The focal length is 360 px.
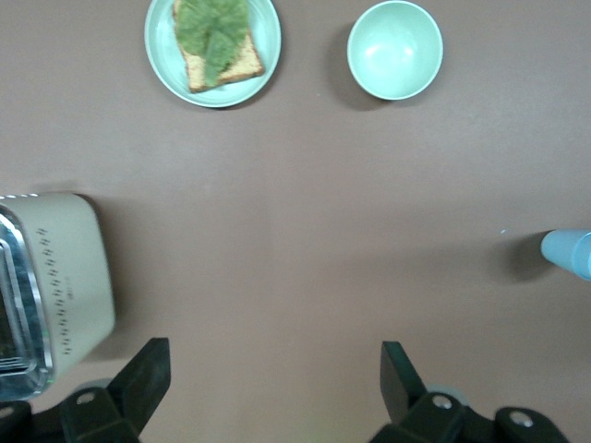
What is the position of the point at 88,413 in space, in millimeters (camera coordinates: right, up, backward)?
(-59, -53, -100)

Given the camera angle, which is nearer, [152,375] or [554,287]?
[152,375]

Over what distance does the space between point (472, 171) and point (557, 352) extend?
1.194ft

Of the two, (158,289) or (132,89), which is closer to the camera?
(132,89)

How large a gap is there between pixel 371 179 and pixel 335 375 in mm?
345

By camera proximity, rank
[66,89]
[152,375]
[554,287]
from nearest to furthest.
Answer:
[152,375], [66,89], [554,287]

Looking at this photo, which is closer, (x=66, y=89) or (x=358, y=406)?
(x=66, y=89)

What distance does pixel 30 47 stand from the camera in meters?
0.541

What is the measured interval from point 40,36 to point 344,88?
470mm

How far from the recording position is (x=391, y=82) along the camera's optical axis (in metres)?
0.546

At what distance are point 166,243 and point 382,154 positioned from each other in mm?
381

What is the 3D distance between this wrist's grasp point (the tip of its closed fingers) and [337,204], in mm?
439

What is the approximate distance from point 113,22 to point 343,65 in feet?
1.170

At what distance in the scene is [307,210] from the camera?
586mm

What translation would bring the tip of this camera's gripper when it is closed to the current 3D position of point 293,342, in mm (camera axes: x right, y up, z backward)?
(1, -141, -453)

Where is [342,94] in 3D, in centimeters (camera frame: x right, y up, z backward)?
(6.9, 20.6, -56.1)

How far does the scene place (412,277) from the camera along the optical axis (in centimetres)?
60.6

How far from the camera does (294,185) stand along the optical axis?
580mm

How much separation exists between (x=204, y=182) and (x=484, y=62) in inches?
18.99

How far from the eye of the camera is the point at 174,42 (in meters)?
0.533

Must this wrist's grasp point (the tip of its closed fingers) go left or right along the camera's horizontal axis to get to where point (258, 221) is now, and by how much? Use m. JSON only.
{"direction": "left", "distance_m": 0.056}

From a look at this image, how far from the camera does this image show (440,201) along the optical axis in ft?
1.932

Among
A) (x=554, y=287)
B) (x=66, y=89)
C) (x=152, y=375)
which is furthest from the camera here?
(x=554, y=287)

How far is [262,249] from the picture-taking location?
1.947ft

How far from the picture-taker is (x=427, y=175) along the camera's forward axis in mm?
582

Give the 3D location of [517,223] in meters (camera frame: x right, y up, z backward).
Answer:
(0.369, 0.003, -0.597)

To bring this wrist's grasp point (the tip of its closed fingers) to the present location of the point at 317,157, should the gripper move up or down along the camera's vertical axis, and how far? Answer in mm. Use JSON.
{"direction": "up", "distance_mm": 171}
